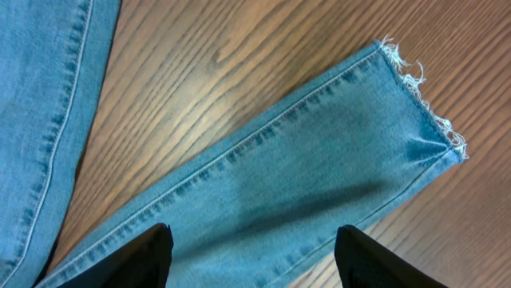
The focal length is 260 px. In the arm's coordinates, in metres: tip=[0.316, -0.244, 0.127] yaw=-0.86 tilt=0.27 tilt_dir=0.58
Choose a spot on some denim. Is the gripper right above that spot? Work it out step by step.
Denim: pixel (56, 32)
Where the gripper would land: (248, 158)
Error right in the picture ≈ -0.157 m
Error up in the picture ≈ 0.105 m
Picture right, in the arm's axes = (cos(yaw), sin(yaw)) = (cos(-0.86), sin(-0.86)) = (0.652, -0.758)
Picture up, in the arm's axes = (-sin(yaw), cos(yaw)) = (0.758, 0.652)
Move = error right * picture right + error up * picture up = -0.157 * (0.652, -0.758) + 0.105 * (0.758, 0.652) = (-0.023, 0.187) m
Target = tip + move = (0.316, -0.244) + (-0.023, 0.187) = (0.293, -0.057) m
Distance to move = sqrt((-0.023)^2 + 0.187^2) = 0.188 m
Lined up (within 0.02 m)? 0.188 >= 0.02, so no
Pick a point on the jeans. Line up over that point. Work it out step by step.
Jeans: pixel (343, 150)
Where the gripper would land: (248, 158)
Error right in the picture ≈ 0.084 m
Error up in the picture ≈ 0.007 m
Picture right, in the arm's axes = (cos(yaw), sin(yaw)) = (cos(-0.86), sin(-0.86)) = (0.652, -0.758)
Picture up, in the arm's axes = (-sin(yaw), cos(yaw)) = (0.758, 0.652)
Move = error right * picture right + error up * picture up = 0.084 * (0.652, -0.758) + 0.007 * (0.758, 0.652) = (0.060, -0.059) m
Target = tip + move = (0.316, -0.244) + (0.060, -0.059) = (0.376, -0.303) m
Distance to move = sqrt(0.060^2 + (-0.059)^2) = 0.084 m
Lined up before the move (within 0.02 m)? 0.084 >= 0.02, so no
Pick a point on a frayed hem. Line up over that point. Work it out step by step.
Frayed hem: pixel (389, 48)
Where the gripper would land: (248, 158)
Error right in the picture ≈ 0.117 m
Error up in the picture ≈ 0.093 m
Picture right, in the arm's axes = (cos(yaw), sin(yaw)) = (cos(-0.86), sin(-0.86)) = (0.652, -0.758)
Picture up, in the arm's axes = (-sin(yaw), cos(yaw)) = (0.758, 0.652)
Move = error right * picture right + error up * picture up = 0.117 * (0.652, -0.758) + 0.093 * (0.758, 0.652) = (0.147, -0.028) m
Target = tip + move = (0.316, -0.244) + (0.147, -0.028) = (0.463, -0.272) m
Distance to move = sqrt(0.147^2 + (-0.028)^2) = 0.150 m
Lined up before the move (within 0.02 m)? 0.150 >= 0.02, so no
